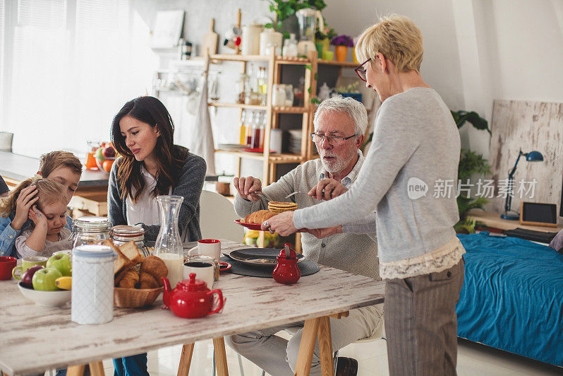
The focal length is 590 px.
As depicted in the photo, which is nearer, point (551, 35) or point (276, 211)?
point (276, 211)

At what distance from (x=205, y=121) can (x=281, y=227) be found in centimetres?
347

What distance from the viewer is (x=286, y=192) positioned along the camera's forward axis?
2.78 meters

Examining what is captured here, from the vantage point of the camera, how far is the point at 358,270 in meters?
2.51

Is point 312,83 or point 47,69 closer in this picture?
point 312,83

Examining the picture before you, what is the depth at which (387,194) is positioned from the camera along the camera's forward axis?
5.63ft

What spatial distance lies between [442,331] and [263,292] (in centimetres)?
54

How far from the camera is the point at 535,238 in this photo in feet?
15.9

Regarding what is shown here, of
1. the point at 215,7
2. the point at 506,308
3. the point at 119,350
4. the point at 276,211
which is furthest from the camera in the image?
the point at 215,7

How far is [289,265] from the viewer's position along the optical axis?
76.5 inches

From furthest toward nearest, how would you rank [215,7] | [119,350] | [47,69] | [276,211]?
[47,69]
[215,7]
[276,211]
[119,350]

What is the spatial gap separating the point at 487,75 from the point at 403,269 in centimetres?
441

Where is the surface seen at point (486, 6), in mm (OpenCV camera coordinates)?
(1803, -1592, 5231)

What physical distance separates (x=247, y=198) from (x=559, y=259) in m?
2.49

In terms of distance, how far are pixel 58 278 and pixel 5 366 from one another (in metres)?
0.35

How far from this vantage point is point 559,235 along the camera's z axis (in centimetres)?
428

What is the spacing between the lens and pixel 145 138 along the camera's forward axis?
8.38 feet

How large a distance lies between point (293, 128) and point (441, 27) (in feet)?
5.48

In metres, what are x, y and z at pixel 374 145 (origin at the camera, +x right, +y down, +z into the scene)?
(0.26, -0.12, 1.68)

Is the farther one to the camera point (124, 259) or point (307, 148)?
point (307, 148)

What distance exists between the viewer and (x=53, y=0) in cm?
737

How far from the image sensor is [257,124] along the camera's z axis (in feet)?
17.4

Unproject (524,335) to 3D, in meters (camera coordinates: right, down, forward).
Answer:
(1.42, 0.86, 3.48)
